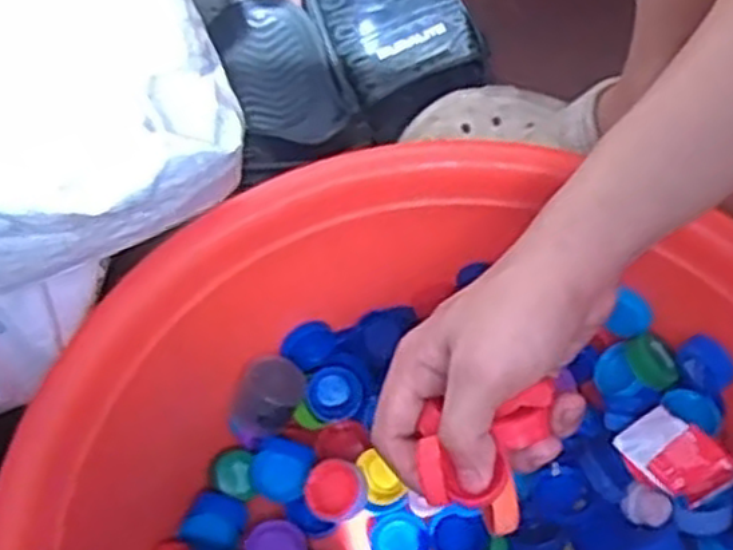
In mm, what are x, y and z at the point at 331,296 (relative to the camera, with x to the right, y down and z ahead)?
(-19, 11, 505)

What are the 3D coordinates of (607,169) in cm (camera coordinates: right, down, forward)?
(9.7, -4.2, 37.6)

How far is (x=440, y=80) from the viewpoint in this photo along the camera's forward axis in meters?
0.619

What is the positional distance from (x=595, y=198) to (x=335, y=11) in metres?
0.293

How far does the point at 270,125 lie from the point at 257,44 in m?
0.063

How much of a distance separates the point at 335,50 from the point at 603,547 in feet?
1.141

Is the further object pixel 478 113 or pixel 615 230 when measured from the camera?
pixel 478 113

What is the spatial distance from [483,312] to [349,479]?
0.156m

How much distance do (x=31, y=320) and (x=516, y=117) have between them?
315mm

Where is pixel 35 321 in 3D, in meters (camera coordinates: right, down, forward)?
(-0.154, 0.022, 0.446)

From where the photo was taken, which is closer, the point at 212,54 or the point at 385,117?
the point at 212,54

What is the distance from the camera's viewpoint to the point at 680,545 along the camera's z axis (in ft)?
1.523

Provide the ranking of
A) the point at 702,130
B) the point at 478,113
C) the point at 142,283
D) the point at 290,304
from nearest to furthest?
the point at 702,130 → the point at 142,283 → the point at 290,304 → the point at 478,113

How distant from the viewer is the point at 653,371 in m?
0.476

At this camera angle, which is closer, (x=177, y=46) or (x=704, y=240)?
(x=177, y=46)

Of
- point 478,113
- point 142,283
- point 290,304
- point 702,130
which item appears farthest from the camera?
point 478,113

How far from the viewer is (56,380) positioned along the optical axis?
402 millimetres

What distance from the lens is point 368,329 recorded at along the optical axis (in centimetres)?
52.7

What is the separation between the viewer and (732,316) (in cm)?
44.6

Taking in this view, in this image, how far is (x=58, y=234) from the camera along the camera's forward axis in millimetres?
362

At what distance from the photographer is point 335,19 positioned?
2.000 ft

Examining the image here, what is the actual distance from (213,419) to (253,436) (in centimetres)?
2.6

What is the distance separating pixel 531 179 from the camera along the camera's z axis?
0.462m
